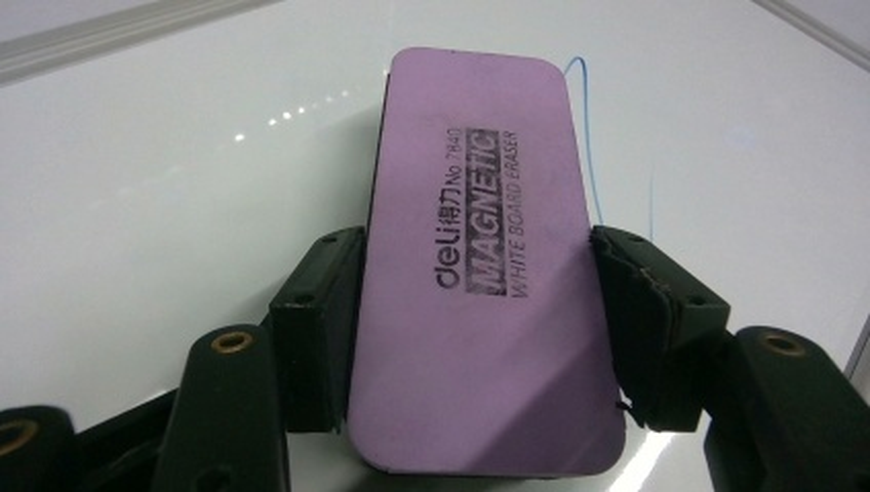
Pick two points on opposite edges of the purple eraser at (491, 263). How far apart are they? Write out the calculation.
Physical size ≈ 4.5 cm
Edge pixels: (365, 260), (593, 266)
Size in pixels = √((593 − 365)² + (266 − 260)²) = 228 px
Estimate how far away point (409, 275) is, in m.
0.082
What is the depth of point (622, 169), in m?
0.165
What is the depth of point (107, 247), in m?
0.115
